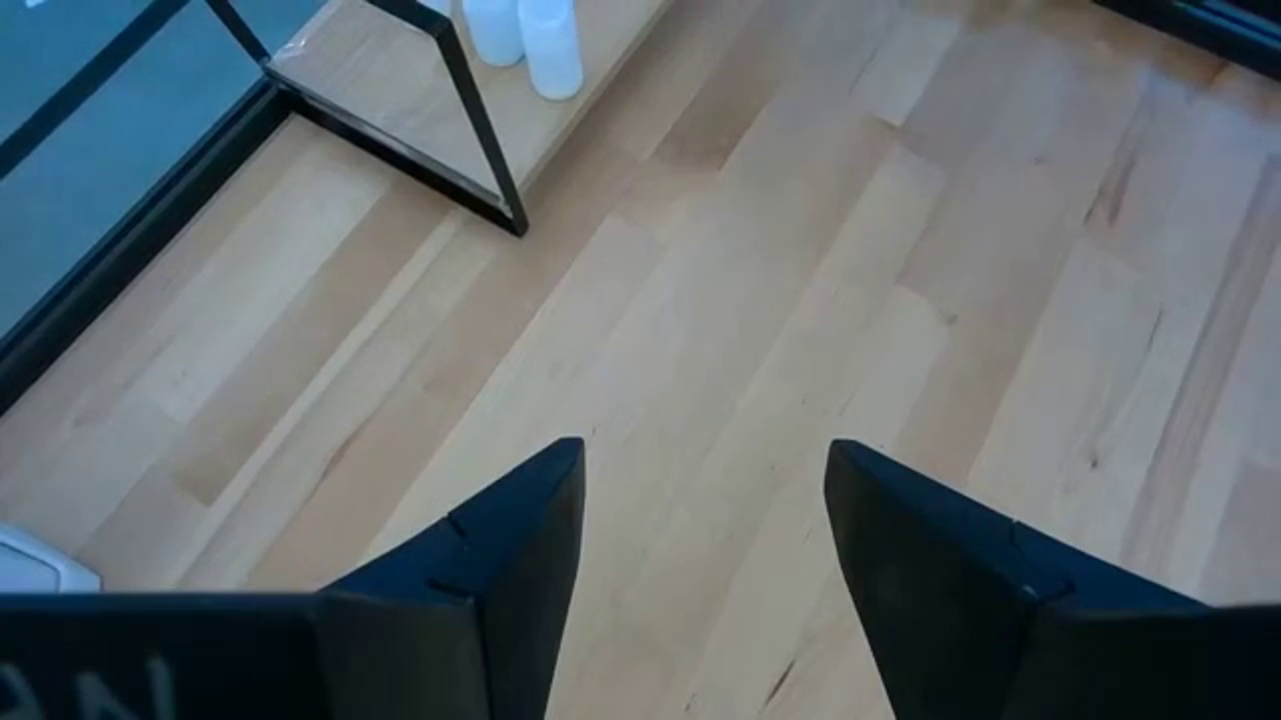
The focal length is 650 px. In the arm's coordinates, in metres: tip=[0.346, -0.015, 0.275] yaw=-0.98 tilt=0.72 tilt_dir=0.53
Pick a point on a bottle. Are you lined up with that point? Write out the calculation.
Bottle: at (549, 59)
Going straight down, the gripper lands at: (639, 577)
Error right in the picture: about -0.060 m
Error up in the picture: about 0.292 m
Picture right, in the arm's axes = (cos(yaw), sin(yaw)) = (cos(-0.98), sin(-0.98)) = (0.557, -0.830)
Picture up, in the arm's axes = (-sin(yaw), cos(yaw)) = (0.830, 0.557)
Move = error right * picture right + error up * picture up = -0.060 * (0.557, -0.830) + 0.292 * (0.830, 0.557) = (0.209, 0.212) m
Goal = tip + move = (0.346, -0.015) + (0.209, 0.212) = (0.555, 0.197) m
Distance to move = sqrt(0.209^2 + 0.212^2) = 0.298 m
Lined up (within 0.02 m)? 0.298 >= 0.02, so no
